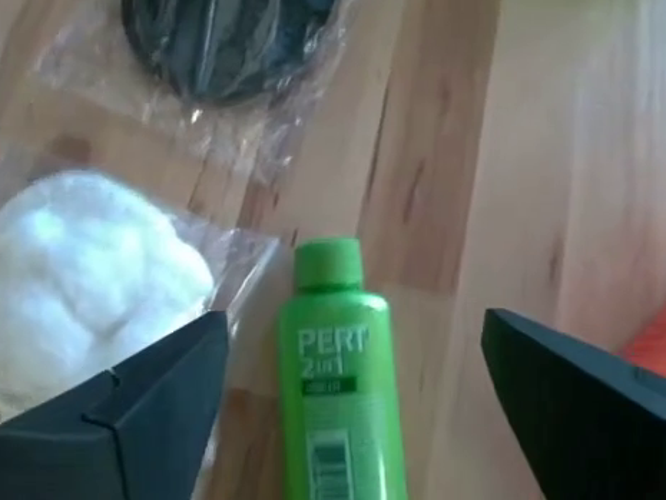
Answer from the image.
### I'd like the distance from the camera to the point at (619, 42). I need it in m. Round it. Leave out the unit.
0.22

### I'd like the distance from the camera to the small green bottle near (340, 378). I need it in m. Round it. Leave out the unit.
0.14

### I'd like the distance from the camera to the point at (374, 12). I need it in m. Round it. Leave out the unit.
0.20

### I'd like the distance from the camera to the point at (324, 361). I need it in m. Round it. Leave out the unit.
0.14

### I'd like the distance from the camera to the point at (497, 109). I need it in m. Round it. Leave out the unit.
0.20

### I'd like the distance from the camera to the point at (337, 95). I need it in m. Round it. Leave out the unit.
0.19

